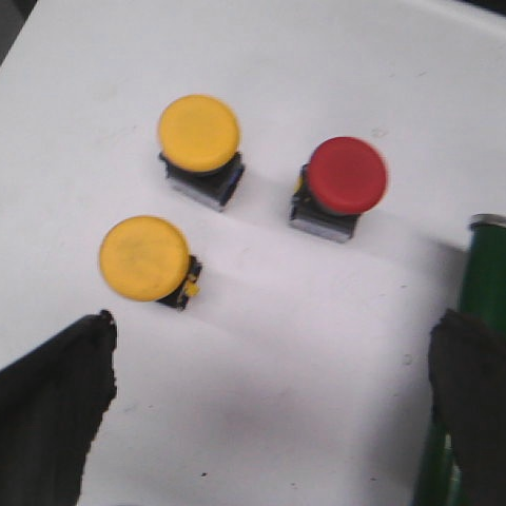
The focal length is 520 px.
How wide is the yellow button @ (198,129) where the fingers would close on it? (Unit: mm) Digits only. 36
Would a ruler show the red button @ (346,169) as wider than 90 mm? No.
